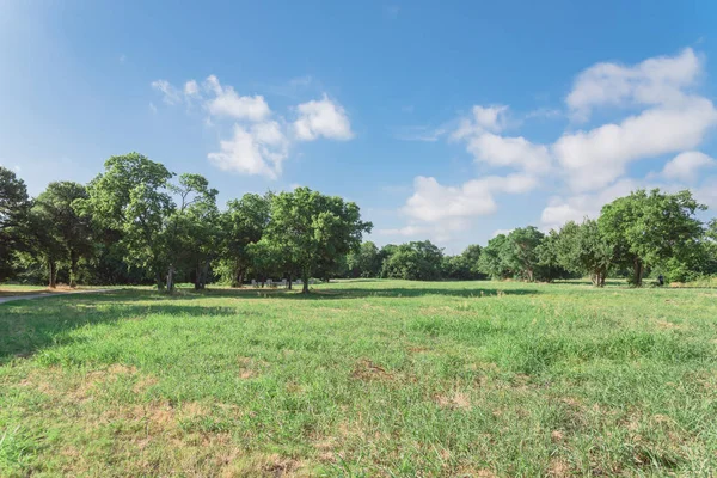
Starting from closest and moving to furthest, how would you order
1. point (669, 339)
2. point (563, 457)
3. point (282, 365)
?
point (563, 457) → point (282, 365) → point (669, 339)

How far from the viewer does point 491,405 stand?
188 inches

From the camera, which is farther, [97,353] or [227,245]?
[227,245]

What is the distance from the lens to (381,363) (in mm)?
6848

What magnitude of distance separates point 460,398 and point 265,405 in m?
2.89

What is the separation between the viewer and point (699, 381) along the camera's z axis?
559cm

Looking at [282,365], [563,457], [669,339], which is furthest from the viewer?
[669,339]

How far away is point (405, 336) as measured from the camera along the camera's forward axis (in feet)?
30.9

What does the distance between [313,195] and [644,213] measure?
1477 inches

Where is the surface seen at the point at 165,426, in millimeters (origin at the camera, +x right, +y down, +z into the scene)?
(-2530, 2451, 4430)

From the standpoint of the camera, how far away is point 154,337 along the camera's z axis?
909 cm

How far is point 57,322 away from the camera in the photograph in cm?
1202

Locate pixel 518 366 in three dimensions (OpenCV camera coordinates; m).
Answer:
(3.04, 2.43, 6.45)

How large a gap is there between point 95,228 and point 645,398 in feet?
132

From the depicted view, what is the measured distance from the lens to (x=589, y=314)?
42.8 feet

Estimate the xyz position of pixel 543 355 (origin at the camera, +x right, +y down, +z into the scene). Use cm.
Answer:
(395, 250, 724)

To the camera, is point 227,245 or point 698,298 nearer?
point 698,298

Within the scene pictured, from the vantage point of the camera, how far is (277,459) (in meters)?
3.72

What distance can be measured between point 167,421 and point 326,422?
84.9 inches

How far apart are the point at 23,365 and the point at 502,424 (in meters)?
9.08

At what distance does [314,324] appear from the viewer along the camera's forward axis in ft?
37.0

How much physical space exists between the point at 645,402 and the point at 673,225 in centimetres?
4622

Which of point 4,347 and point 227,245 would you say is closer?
point 4,347
